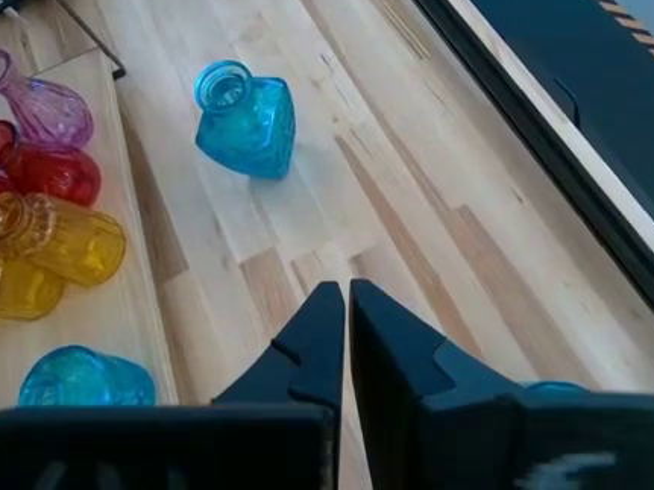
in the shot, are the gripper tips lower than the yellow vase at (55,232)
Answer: Yes.
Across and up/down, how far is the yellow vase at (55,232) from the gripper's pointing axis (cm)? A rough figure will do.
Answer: It's 19 centimeters left and 8 centimeters down in the gripper's frame.
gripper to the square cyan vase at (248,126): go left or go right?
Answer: My answer: left.
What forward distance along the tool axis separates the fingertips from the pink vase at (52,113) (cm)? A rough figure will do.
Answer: 35 centimeters in the pointing direction.
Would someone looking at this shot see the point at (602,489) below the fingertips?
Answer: Yes.
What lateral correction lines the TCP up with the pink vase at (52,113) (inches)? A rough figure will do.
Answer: 9 inches left, approximately.
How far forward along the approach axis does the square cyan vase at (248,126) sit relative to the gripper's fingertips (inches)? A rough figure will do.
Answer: 11 inches along the approach axis.
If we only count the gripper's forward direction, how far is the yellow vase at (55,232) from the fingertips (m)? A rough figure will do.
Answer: About 0.24 meters along the axis.
